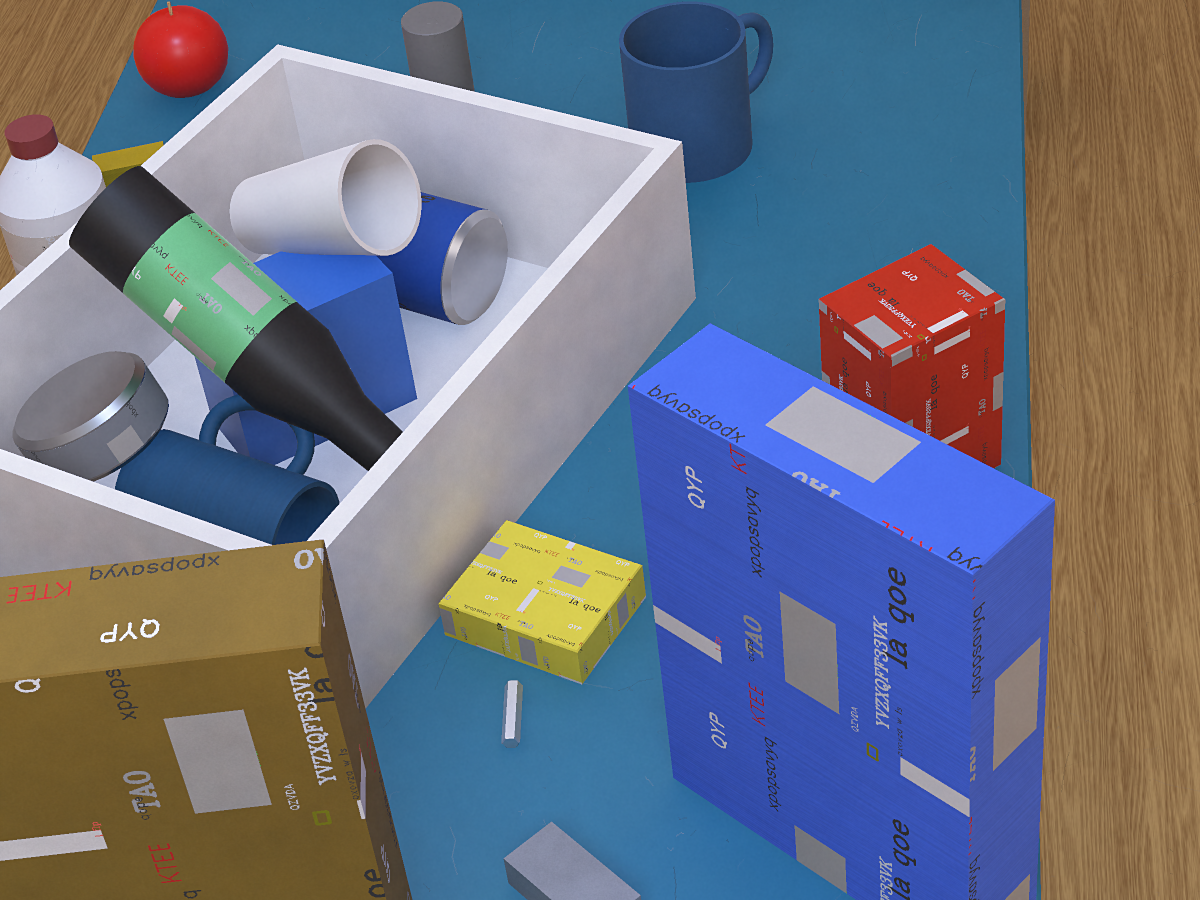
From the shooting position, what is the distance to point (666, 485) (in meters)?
1.029

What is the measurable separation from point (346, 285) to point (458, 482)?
0.526 ft

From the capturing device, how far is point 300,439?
4.251 feet

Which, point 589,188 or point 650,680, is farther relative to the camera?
point 589,188

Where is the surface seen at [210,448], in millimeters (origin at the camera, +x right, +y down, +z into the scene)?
(-219, -1, 1308)

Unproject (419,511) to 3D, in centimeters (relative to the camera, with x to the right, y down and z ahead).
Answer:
(-9.6, 3.3, 123.1)

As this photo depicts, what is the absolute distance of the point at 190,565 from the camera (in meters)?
0.915

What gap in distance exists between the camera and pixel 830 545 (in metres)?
0.962

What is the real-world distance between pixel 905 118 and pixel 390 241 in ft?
1.385

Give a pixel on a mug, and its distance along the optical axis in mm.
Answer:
(697, 92), 1516 mm

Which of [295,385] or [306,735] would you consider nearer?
[306,735]

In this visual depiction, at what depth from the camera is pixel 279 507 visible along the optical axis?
4.142 ft

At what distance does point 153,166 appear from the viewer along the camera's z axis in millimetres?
1426

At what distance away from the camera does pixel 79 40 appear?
10.799 feet

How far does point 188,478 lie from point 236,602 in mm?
403

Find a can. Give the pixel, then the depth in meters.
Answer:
[92, 416], 1.280 meters

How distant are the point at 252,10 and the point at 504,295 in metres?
0.435

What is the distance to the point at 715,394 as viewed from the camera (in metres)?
0.995

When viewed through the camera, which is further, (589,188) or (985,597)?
(589,188)
